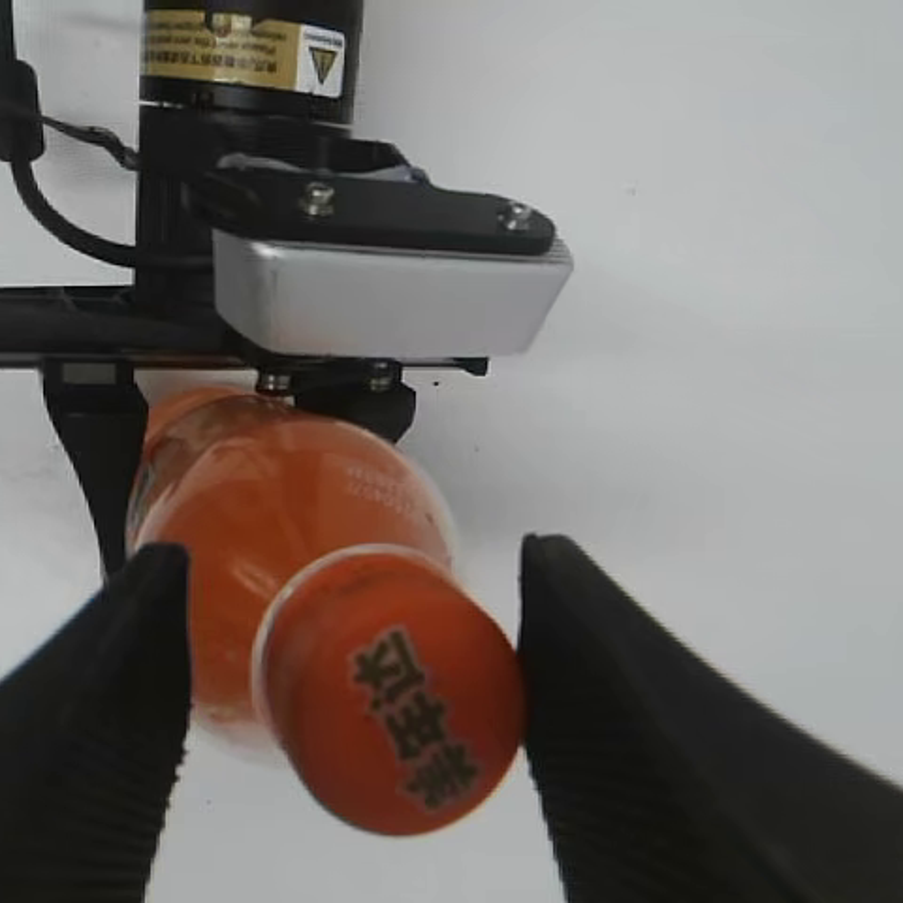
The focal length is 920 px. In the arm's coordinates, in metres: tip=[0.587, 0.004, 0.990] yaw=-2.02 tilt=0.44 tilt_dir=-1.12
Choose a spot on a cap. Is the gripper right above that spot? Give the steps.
Cap: pixel (407, 712)
Spot straight below the gripper: (362, 616)
Error right in the picture ≈ 0.001 m
Error up in the picture ≈ -0.006 m
Picture right, in the arm's axes = (cos(yaw), sin(yaw)) = (cos(-2.02), sin(-2.02)) = (-0.434, -0.901)
Picture up, in the arm's axes = (-sin(yaw), cos(yaw)) = (0.901, -0.434)
Move = error right × picture right + error up × picture up = 0.001 × (-0.434, -0.901) + (-0.006) × (0.901, -0.434) = (-0.006, 0.002) m
New position = tip + move = (0.587, 0.004) + (-0.006, 0.002) = (0.581, 0.006) m
Length of the move = √((-0.006)² + 0.002²) = 0.006 m
Lined up (within 0.02 m)? 0.006 < 0.02, so yes
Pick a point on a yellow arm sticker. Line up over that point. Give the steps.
Yellow arm sticker: pixel (247, 42)
Spot straight below the gripper: (362, 616)
Error right in the picture ≈ 0.006 m (as if seen from straight overhead; perspective puts the point's pixel left of the landing spot)
Error up in the picture ≈ 0.104 m
Picture right, in the arm's axes = (cos(yaw), sin(yaw)) = (cos(-2.02), sin(-2.02)) = (-0.434, -0.901)
Picture up, in the arm's axes = (-sin(yaw), cos(yaw)) = (0.901, -0.434)
Move = error right × picture right + error up × picture up = 0.006 × (-0.434, -0.901) + 0.104 × (0.901, -0.434) = (0.091, -0.051) m
New position = tip + move = (0.587, 0.004) + (0.091, -0.051) = (0.678, -0.047) m
Length of the move = √(0.091² + (-0.051)²) = 0.104 m
Lined up to begin with (within 0.02 m)? 0.104 ≥ 0.02, so no
